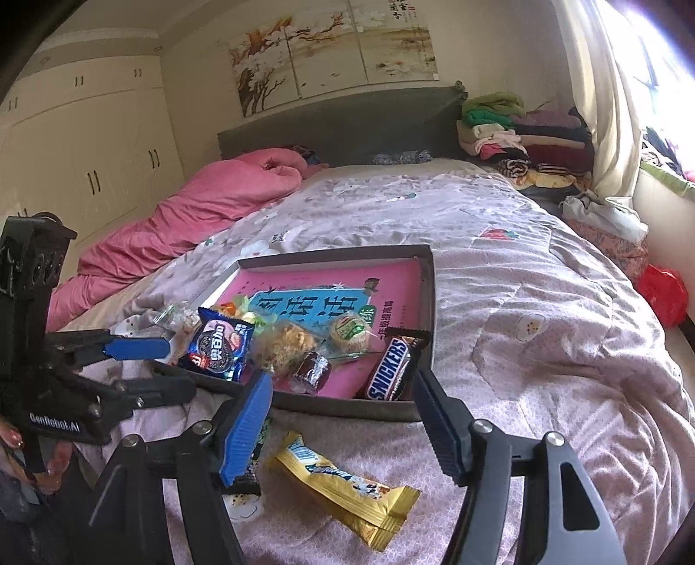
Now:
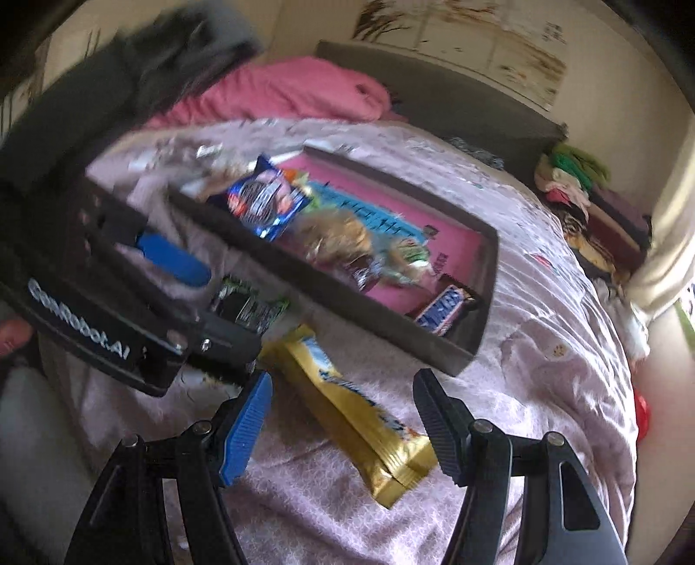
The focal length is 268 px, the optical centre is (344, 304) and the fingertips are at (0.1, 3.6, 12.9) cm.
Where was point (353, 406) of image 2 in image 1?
[332, 486]
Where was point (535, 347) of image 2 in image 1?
[506, 339]
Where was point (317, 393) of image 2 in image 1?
[306, 487]
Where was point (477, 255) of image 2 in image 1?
[422, 281]
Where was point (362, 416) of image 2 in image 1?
[340, 491]
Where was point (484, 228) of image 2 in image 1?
[418, 251]
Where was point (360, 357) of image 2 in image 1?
[337, 440]
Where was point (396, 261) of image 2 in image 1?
[338, 344]
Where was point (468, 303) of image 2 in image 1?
[416, 344]
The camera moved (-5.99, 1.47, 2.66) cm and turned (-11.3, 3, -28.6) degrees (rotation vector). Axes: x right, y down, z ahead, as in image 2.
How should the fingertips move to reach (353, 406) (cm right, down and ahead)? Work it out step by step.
Match in image 1: (332, 486)
Lens distortion: too large to triangulate
Estimated depth ≈ 11.4 cm
Right of the camera ≈ 0.4 cm
Down from the camera ≈ 4.6 cm
From the fingertips = (right, down, depth) − fingertips = (0.4, 4.6, 11.4) − (0.1, 3.6, 12.9) = (0.3, 1.0, -1.5) cm
Between the fingers? yes
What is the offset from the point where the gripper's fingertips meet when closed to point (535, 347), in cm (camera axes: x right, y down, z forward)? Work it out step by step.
Match in image 1: (506, 339)
Lens distortion: too large to triangulate
Estimated depth ≈ 19.0 cm
Right of the camera ≈ 16.9 cm
Down from the camera ≈ 3.8 cm
From the fingertips = (right, down, depth) − fingertips = (16.9, 3.8, 19.0) − (0.1, 3.6, 12.9) = (16.8, 0.2, 6.1) cm
Between the fingers? no
